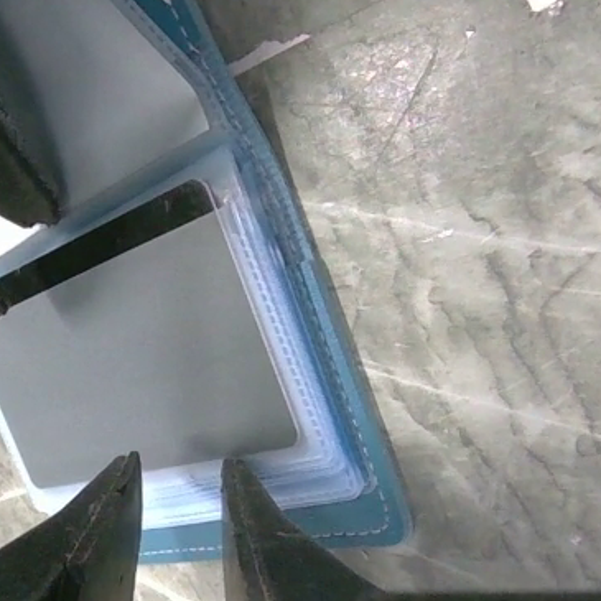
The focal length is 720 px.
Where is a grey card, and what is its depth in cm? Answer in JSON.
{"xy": [127, 366], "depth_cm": 16.1}
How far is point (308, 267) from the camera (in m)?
0.134
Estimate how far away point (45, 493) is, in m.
0.195
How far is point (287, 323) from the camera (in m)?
0.135
